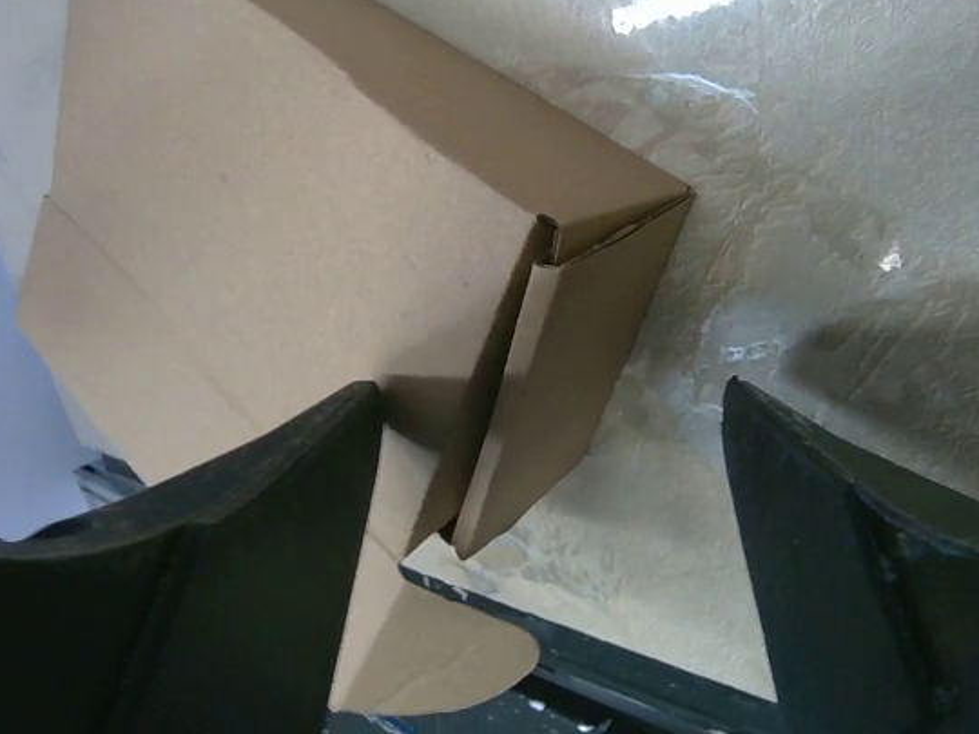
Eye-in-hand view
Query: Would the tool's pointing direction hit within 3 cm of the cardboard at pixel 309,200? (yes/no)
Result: No.
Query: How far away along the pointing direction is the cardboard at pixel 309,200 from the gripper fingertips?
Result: 3.5 cm.
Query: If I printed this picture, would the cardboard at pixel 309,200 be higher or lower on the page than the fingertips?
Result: Higher.
